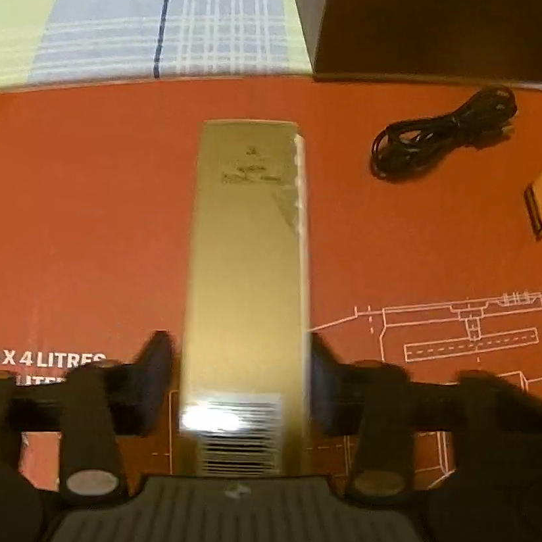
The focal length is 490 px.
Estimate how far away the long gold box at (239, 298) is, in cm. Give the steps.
Actual span ≈ 3.6 cm
Endpoints: (187, 298), (308, 298)
Apparent span = 308 - 187 = 121 px
Depth = focal length * actual span / apparent span = 490 * 3.6 / 121 = 14.6 cm
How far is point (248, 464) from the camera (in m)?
0.117
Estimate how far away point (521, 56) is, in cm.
23.9
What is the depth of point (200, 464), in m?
0.117
